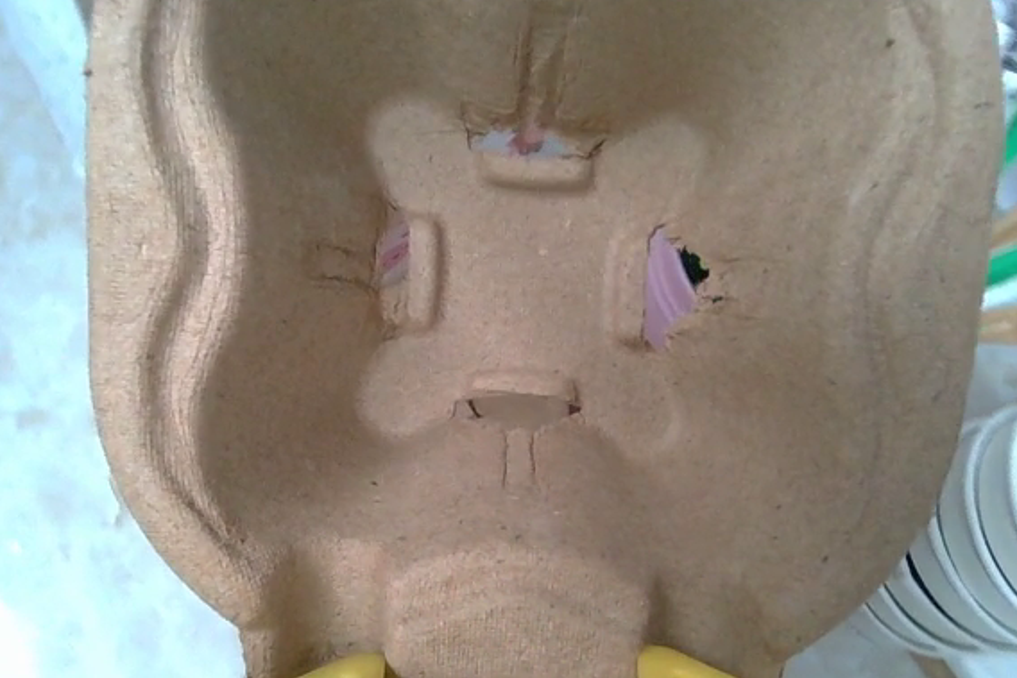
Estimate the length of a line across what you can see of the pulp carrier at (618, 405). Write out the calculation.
Real span: about 10.3 cm
Edge pixels: (95, 405), (962, 405)
Apparent span = 962 - 95 = 867 px
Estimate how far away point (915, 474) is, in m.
0.084
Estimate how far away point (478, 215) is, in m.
0.115
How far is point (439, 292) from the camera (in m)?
0.117
